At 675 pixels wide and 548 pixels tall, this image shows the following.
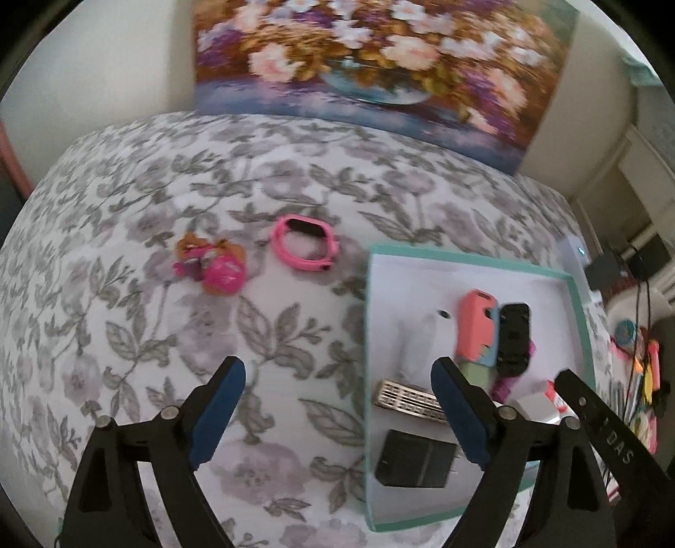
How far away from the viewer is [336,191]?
0.278m

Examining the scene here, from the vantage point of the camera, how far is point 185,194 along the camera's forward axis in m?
0.259

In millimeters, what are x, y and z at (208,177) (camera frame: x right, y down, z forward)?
(-160, -140, 274)

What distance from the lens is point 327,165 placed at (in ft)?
0.977

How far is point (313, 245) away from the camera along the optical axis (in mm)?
244

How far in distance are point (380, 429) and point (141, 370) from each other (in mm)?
210

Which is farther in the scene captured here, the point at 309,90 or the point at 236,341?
the point at 309,90

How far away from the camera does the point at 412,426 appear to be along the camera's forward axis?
18.0 centimetres

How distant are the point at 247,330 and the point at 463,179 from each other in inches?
13.65

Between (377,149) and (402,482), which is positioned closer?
(402,482)

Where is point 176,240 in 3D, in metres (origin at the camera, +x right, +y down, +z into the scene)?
(-0.169, -0.051, 0.232)

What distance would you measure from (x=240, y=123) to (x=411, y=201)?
11.67 inches

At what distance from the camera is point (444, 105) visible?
0.296 m

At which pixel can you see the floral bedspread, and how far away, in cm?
(169,337), 19.1 cm

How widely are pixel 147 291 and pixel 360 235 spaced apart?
0.222 meters

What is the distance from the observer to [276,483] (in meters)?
0.153

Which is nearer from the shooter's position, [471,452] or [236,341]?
[471,452]

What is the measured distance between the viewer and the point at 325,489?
155mm

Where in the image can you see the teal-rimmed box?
[368, 321]
